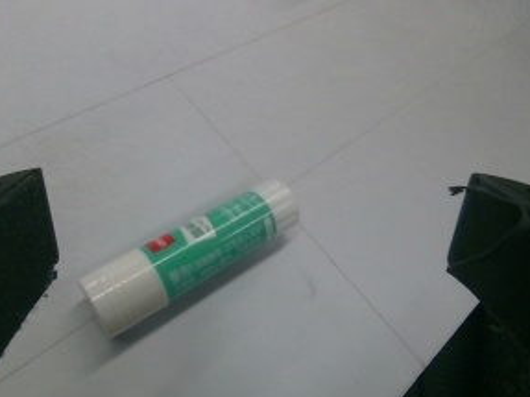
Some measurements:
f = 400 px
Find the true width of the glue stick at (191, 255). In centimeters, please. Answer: 2.5cm
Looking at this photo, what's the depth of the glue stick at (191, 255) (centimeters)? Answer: 15.7cm
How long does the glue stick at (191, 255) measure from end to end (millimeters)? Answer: 95mm
